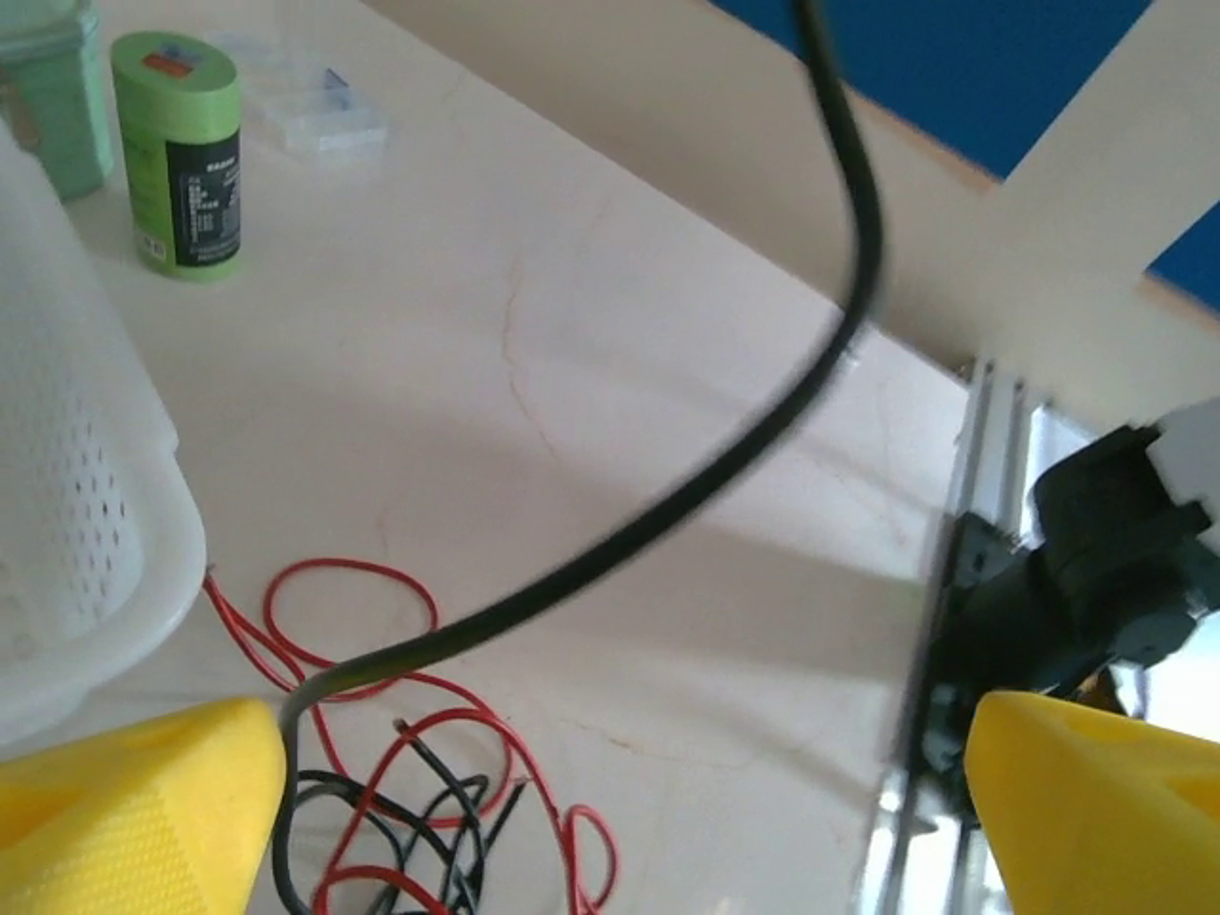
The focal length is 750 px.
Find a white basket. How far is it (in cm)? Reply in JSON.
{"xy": [103, 557], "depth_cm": 23.2}
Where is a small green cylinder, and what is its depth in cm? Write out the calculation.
Pixel: (176, 84)
Edges: (126, 162), (239, 147)
Size in the image = √((239 − 126)² + (162 − 147)²) = 114 px
Real size ≈ 5.0 cm
Distance = focal length × real size ÷ size in the image = 750 × 5.0 ÷ 114 = 32.9 cm
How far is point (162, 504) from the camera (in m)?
0.205
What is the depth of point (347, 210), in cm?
47.2
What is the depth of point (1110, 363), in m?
0.612
